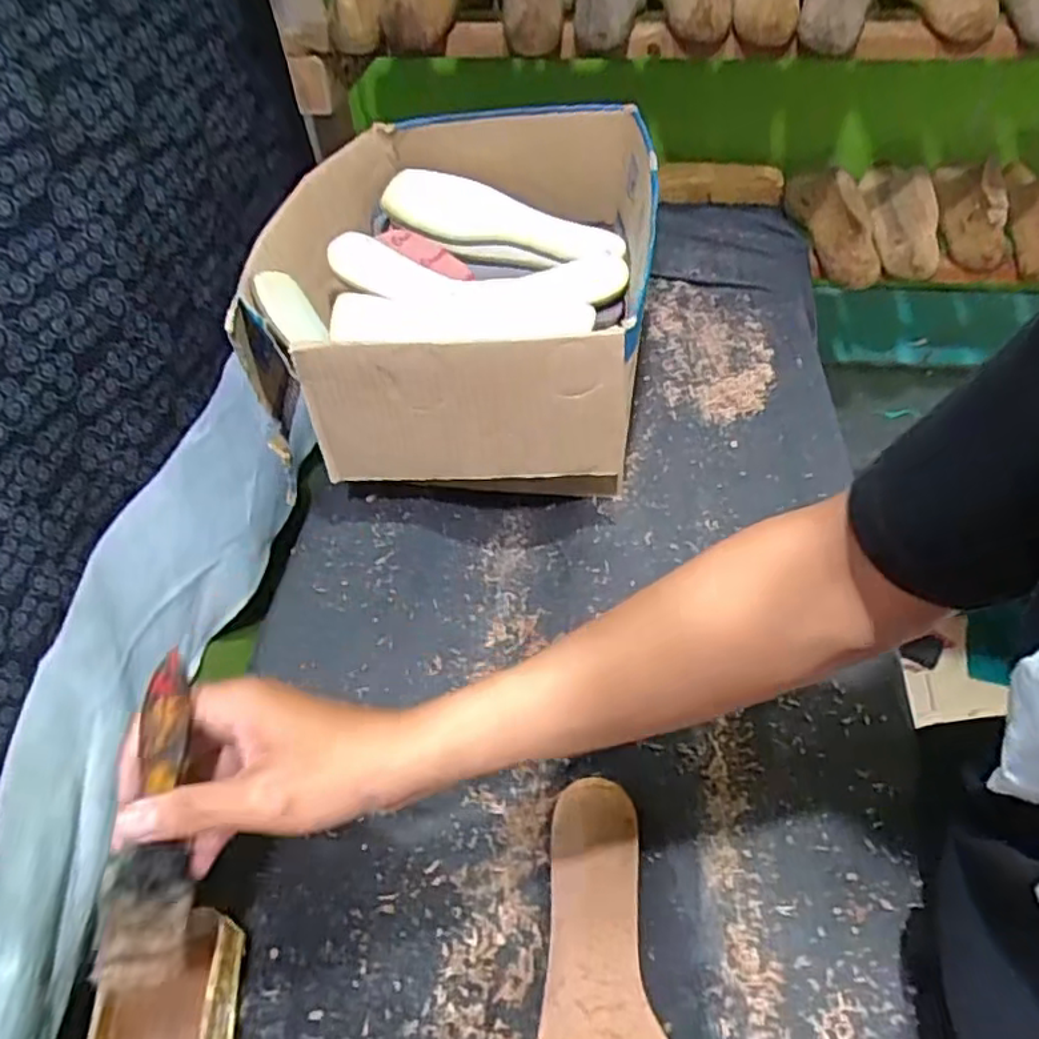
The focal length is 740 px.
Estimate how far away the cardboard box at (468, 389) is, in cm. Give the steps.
Edge pixels: (233, 300), (646, 298)
Actual size across the view ≈ 36.5 cm
Size in the image = sqrt((646 - 233)^2 + (300 - 298)^2) = 413 px
Depth = focal length * actual size / size in the image = 740 * 36.5 / 413 = 65.4 cm
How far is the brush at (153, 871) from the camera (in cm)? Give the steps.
Edge pixels: (175, 651), (119, 992)
Actual size across the view ≈ 16.1 cm
Size in the image = sqrt((175 - 119)^2 + (992 - 651)^2) = 346 px
Depth = focal length * actual size / size in the image = 740 * 16.1 / 346 = 34.4 cm
